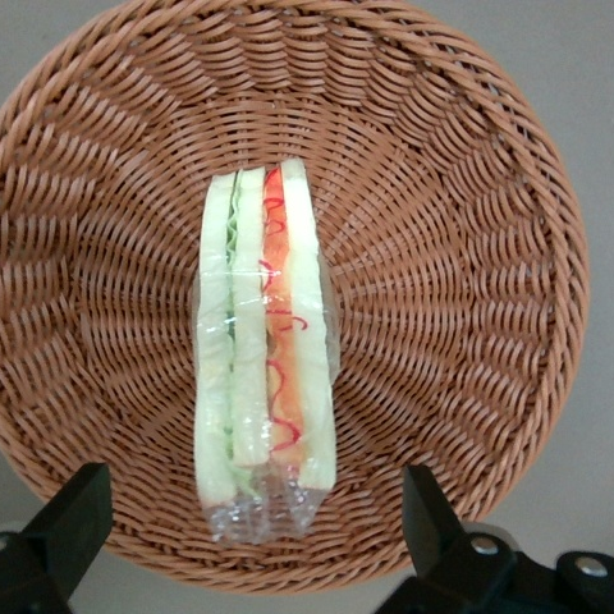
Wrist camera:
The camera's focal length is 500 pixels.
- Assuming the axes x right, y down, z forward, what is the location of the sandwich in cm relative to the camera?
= (-1.2, 1.4, 18.4)
